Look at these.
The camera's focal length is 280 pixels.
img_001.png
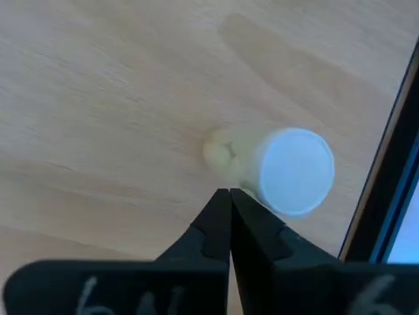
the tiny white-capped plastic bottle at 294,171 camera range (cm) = 10.1
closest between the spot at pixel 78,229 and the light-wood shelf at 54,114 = light-wood shelf at 54,114
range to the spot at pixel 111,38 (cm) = 11.9
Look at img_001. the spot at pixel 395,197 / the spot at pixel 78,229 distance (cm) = 22.5
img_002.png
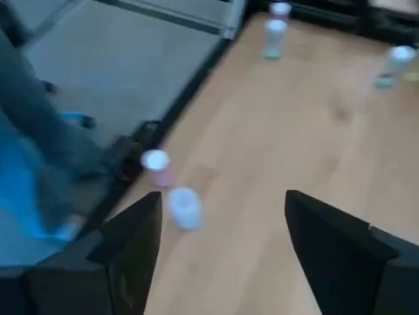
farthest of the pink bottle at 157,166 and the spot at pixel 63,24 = spot at pixel 63,24
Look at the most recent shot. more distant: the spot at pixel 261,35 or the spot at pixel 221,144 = spot at pixel 261,35
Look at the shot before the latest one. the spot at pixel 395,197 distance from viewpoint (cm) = 22.3
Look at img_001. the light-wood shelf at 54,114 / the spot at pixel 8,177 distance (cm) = 3.8
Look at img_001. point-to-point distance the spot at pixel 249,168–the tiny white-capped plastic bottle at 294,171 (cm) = 1.6
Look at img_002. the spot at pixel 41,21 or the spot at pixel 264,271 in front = spot at pixel 264,271
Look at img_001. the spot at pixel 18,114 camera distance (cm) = 11.2
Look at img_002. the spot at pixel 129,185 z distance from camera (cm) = 39.2
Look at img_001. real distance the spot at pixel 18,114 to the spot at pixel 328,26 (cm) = 15.3
